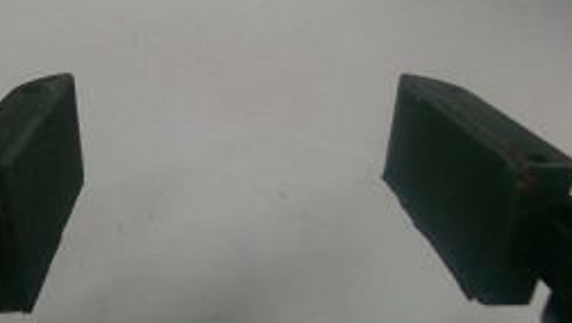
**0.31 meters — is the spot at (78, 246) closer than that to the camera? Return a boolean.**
true

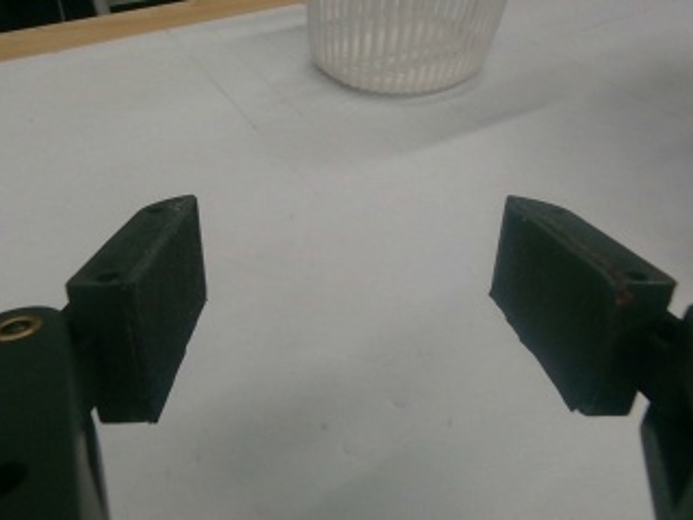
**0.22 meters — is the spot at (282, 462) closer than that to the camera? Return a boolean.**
true

